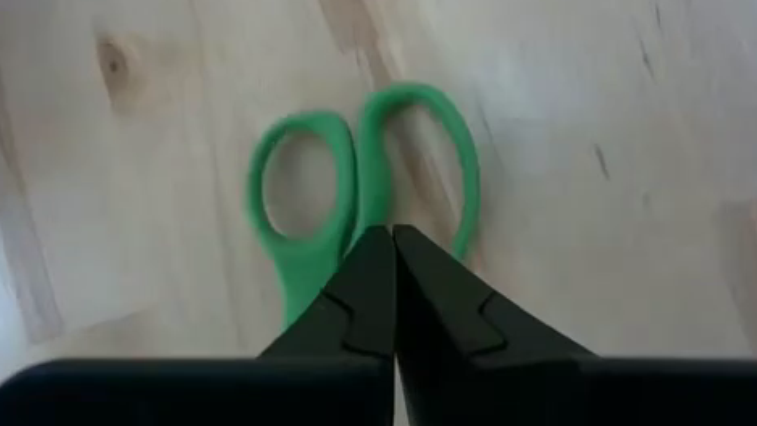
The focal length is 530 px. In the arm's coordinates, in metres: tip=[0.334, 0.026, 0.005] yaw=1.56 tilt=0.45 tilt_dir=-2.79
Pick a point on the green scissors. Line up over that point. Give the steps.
Green scissors: at (309, 257)
Going straight down, the gripper lands at: (399, 238)
Error right in the image: about -0.022 m
Error up in the image: about -0.004 m
Image right, in the arm's axes = (cos(yaw), sin(yaw)) = (cos(1.56), sin(1.56)) = (0.011, 1.000)
Image up, in the arm's axes = (-sin(yaw), cos(yaw)) = (-1.000, 0.011)
Move = error right * image right + error up * image up = -0.022 * (0.011, 1.000) + (-0.004) * (-1.000, 0.011) = (0.004, -0.022) m
New position = tip + move = (0.334, 0.026) + (0.004, -0.022) = (0.338, 0.004) m
Distance to move = sqrt(0.004^2 + (-0.022)^2) = 0.022 m
Lined up before the move (within 0.02 m)? 0.022 >= 0.02, so no
